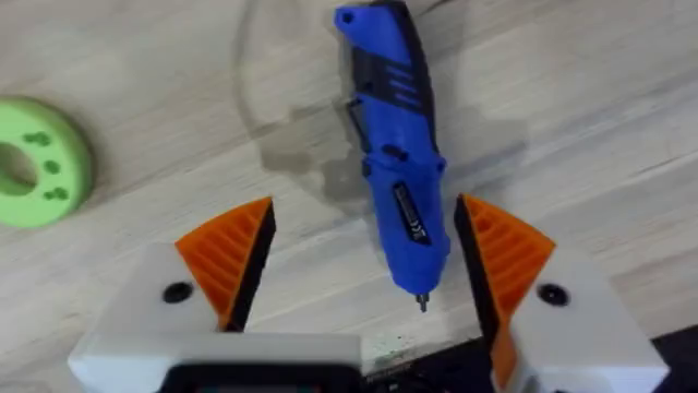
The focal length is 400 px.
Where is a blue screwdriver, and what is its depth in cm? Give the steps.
Location: (395, 164)
Edges: (362, 162), (437, 149)
Size in pixels = sqrt((437 - 362)**2 + (162 - 149)**2) = 76 px
Actual size ~ 4.9 cm
Depth = focal length * actual size / size in pixels = 400 * 4.9 / 76 = 25.8 cm
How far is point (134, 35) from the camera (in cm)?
25.9
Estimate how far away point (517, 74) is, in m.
0.274
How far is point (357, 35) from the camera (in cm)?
23.2
